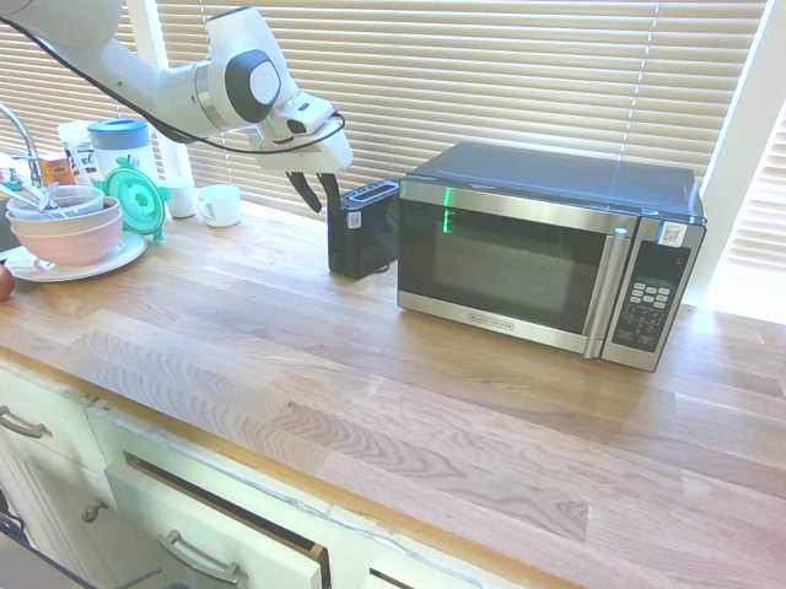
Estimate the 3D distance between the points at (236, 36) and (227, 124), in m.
0.112
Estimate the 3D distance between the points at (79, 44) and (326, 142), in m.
0.334
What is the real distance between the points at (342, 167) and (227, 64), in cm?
22.0
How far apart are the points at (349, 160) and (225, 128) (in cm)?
19.3
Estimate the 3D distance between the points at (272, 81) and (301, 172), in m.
0.214
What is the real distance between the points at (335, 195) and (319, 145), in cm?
11.2
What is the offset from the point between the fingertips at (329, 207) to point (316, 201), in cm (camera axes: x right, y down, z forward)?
-2.5, -1.2, 0.2
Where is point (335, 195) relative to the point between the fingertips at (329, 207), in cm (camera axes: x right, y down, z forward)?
1.7, -1.3, -4.5
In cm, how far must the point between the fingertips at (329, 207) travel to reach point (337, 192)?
5.3
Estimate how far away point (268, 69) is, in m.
0.643
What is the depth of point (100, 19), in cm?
44.2
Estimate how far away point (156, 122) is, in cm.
65.6
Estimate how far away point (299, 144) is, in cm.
77.4
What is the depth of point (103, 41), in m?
0.465
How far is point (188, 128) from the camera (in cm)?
65.8
